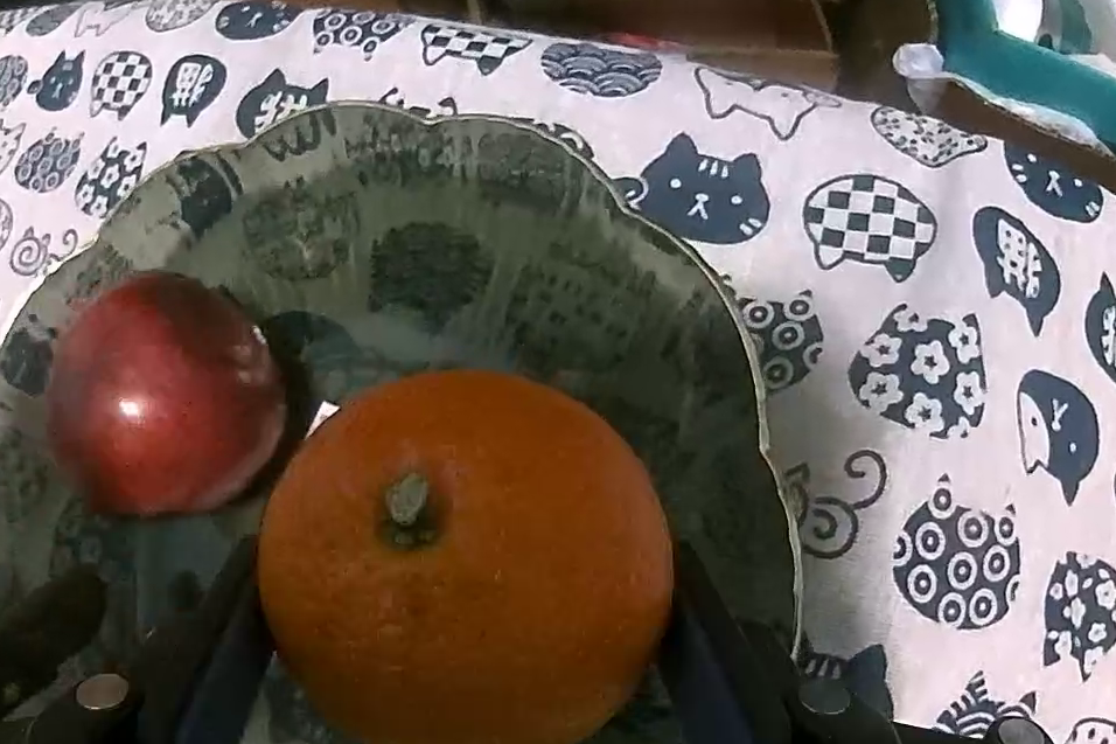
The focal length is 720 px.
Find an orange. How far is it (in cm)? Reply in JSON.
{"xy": [464, 547], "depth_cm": 8.9}
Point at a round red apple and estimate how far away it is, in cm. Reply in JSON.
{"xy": [165, 400], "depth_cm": 16.3}
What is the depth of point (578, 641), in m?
0.089
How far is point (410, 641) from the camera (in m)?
0.087
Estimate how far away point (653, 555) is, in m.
0.098
